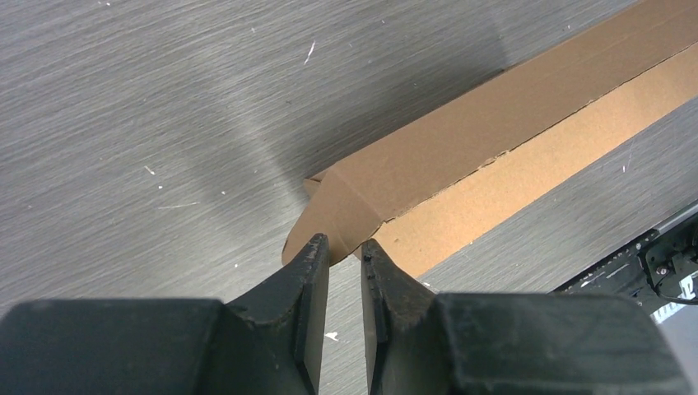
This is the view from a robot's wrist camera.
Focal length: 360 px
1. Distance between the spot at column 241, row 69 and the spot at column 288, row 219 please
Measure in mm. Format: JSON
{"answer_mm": 150}
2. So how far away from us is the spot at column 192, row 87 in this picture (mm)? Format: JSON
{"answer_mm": 325}
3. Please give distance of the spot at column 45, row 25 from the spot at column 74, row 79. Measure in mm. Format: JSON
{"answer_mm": 45}
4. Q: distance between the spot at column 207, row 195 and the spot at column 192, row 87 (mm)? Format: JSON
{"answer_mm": 100}
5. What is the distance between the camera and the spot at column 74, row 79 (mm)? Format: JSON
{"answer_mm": 302}
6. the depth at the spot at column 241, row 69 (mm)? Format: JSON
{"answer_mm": 334}
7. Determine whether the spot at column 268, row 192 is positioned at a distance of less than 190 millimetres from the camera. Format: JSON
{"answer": false}
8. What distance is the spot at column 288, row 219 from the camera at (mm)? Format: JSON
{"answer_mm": 360}
